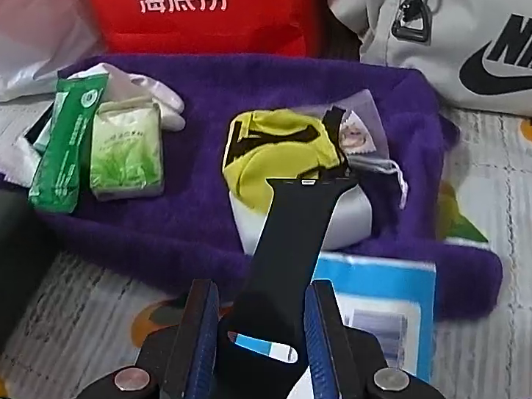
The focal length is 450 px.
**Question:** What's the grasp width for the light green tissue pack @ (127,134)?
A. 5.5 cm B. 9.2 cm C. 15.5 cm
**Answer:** A

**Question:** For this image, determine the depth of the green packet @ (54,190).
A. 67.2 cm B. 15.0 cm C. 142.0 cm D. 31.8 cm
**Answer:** D

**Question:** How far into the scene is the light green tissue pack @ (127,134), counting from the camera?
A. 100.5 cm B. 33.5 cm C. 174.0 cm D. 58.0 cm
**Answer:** B

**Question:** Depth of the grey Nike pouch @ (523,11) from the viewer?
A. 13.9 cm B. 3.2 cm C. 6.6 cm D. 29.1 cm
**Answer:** D

